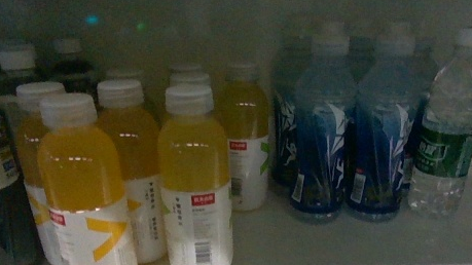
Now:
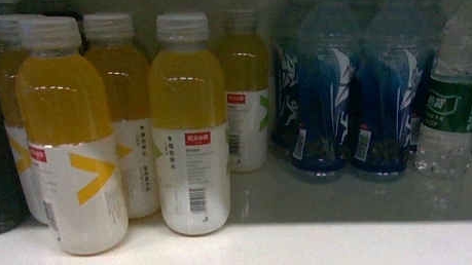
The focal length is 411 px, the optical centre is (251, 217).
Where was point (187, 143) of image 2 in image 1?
[194, 204]
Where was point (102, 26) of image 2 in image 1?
[115, 95]
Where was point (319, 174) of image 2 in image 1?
[316, 215]
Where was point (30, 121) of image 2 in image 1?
[50, 188]
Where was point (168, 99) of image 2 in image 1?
[176, 164]
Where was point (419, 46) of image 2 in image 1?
[409, 101]
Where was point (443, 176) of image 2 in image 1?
[435, 215]
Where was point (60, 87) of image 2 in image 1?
[77, 158]
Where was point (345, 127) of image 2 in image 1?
[340, 172]
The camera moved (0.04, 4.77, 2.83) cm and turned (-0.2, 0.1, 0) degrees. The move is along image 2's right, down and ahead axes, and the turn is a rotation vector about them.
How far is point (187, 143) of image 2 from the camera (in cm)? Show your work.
In image 1: (194, 204)
Lens distortion: small
Without the rotation = (194, 204) rotated by (0.2, -0.1, 0) degrees = (193, 203)
Disparity in y = 203 - 143 = 60 px
Pixels from centre = 203 - 217 = -14 px
Depth = (focal length * move down - pixels from centre * move ahead) / disparity = (411 * 4.77 - (-14) * 2.83) / 60 = (1960.47 - (-39.62)) / 60 = 2000.09 / 60 = 33.3 cm
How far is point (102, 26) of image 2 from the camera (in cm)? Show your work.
In image 1: (115, 95)
Lens distortion: small
Without the rotation = (115, 95) rotated by (0.2, -0.1, 0) degrees = (114, 93)
Disparity in y = 93 - 26 = 67 px
Pixels from centre = 93 - 217 = -124 px
Depth = (focal length * move down - pixels from centre * move ahead) / disparity = (411 * 4.77 - (-124) * 2.83) / 67 = (1960.47 - (-350.92)) / 67 = 2311.39 / 67 = 34.5 cm
